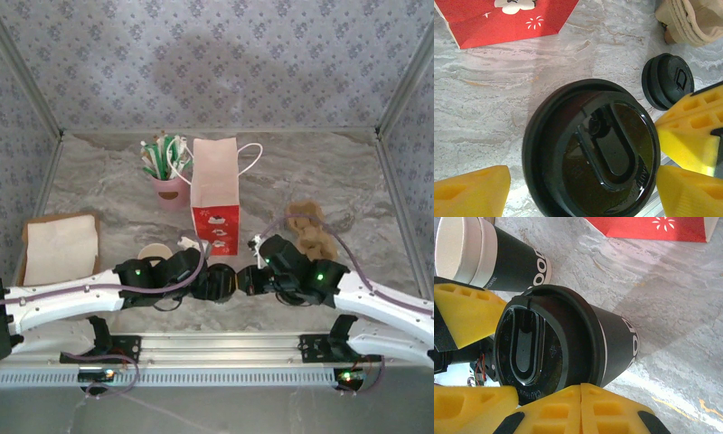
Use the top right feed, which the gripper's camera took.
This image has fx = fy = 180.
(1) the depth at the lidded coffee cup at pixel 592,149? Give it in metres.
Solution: 0.096 meters
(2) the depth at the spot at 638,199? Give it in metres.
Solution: 0.109 meters
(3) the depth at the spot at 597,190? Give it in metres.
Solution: 0.099 meters
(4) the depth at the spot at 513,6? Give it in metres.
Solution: 0.149 meters
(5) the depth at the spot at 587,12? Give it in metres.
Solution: 0.240 meters
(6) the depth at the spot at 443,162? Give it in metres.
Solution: 0.161 meters
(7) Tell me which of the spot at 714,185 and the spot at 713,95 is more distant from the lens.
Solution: the spot at 713,95
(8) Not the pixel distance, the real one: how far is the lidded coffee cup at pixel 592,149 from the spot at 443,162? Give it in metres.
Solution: 0.150 meters
